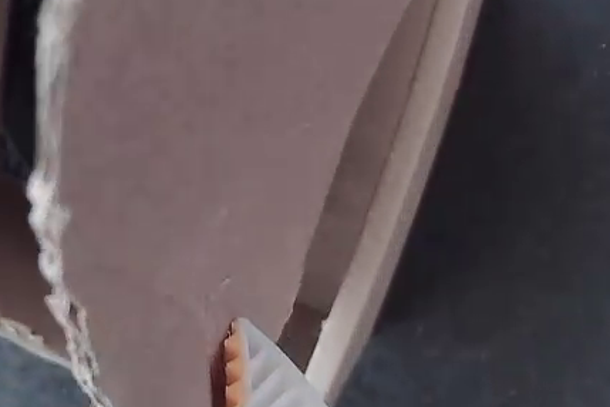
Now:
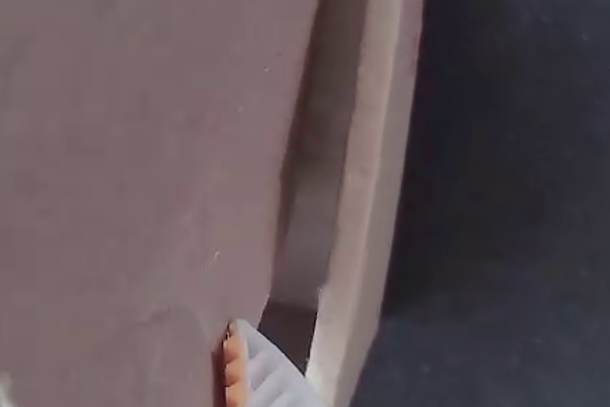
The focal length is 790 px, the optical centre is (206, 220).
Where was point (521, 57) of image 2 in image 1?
[594, 109]
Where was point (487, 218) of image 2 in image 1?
[566, 257]
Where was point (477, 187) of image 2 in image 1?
[557, 229]
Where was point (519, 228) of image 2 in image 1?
[594, 264]
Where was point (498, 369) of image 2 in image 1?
[576, 391]
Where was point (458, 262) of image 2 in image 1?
[541, 297]
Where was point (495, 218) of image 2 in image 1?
[573, 256]
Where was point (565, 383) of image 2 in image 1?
out of view
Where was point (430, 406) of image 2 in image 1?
out of view
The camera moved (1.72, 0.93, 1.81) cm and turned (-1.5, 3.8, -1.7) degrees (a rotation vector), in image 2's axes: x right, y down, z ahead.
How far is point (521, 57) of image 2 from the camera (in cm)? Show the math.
In image 1: (594, 109)
Lens distortion: too large to triangulate
Depth by eye ~ 19.5 cm
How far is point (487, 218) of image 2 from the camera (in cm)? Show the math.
In image 1: (566, 257)
Lens distortion: too large to triangulate
Depth by eye ~ 20.7 cm
